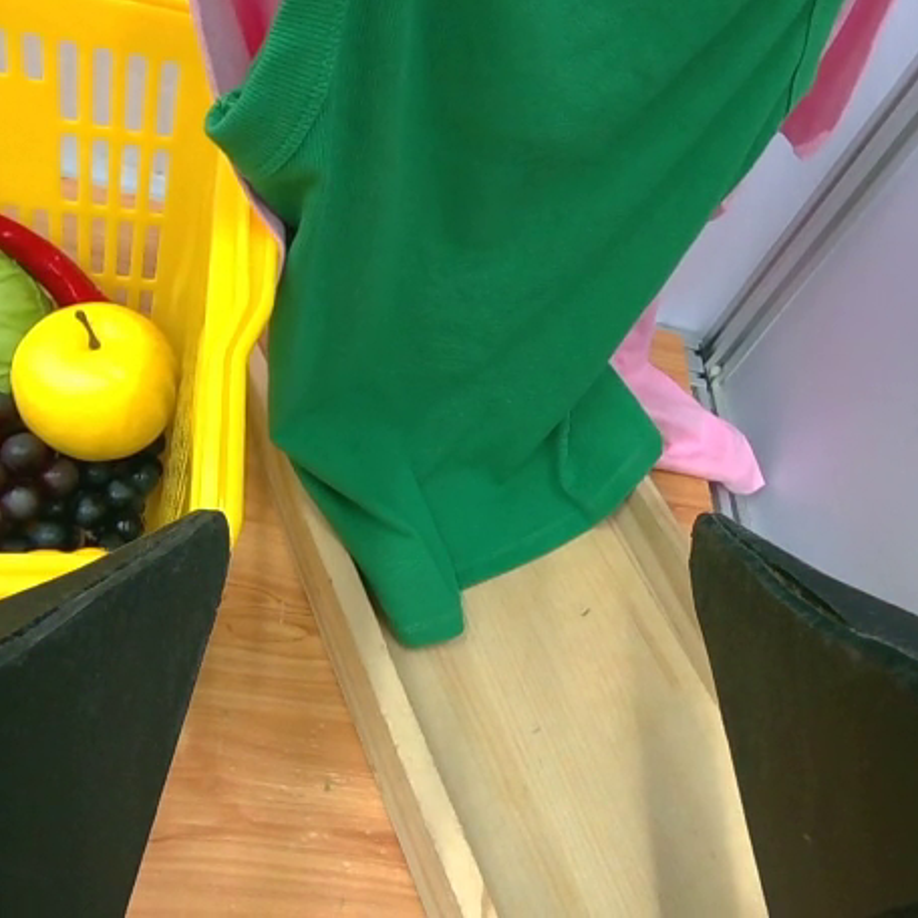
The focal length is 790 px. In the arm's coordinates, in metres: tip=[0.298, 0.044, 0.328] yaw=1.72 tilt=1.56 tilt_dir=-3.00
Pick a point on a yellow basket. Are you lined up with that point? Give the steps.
Yellow basket: at (33, 87)
Spot straight below the gripper: (275, 866)
Error right in the image ~ -0.192 m
Error up in the image ~ 0.299 m
Image right, in the arm's axes = (cos(yaw), sin(yaw)) = (cos(1.72), sin(1.72)) = (-0.149, 0.989)
Image up, in the arm's axes = (-sin(yaw), cos(yaw)) = (-0.989, -0.149)
Move = error right * image right + error up * image up = -0.192 * (-0.149, 0.989) + 0.299 * (-0.989, -0.149) = (-0.267, -0.234) m
Target = tip + move = (0.298, 0.044) + (-0.267, -0.234) = (0.031, -0.190) m
Distance to move = sqrt((-0.267)**2 + (-0.234)**2) = 0.355 m
Lined up (within 0.02 m)? 0.355 >= 0.02, so no
